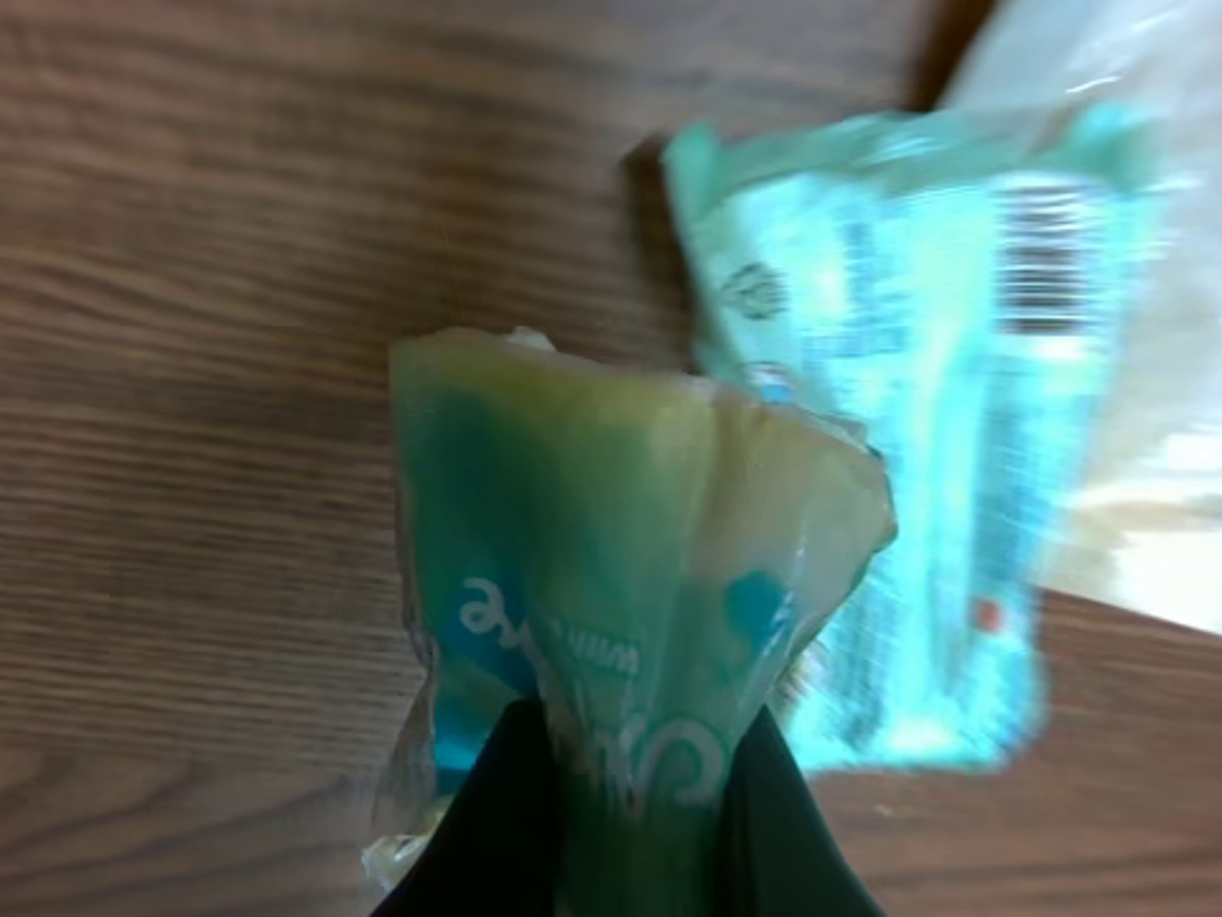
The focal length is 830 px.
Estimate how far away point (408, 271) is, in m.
0.157
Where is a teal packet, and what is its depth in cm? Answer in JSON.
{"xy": [912, 255], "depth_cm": 12.9}
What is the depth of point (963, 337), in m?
0.131
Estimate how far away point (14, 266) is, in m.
0.152
